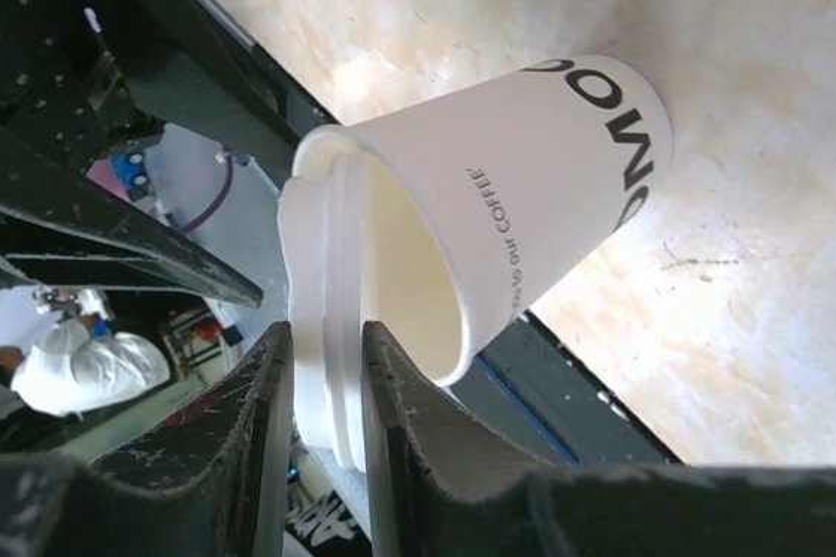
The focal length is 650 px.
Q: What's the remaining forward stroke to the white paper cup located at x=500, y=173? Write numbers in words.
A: forty-seven millimetres
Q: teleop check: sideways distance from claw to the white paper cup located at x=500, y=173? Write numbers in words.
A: right: forty-six millimetres
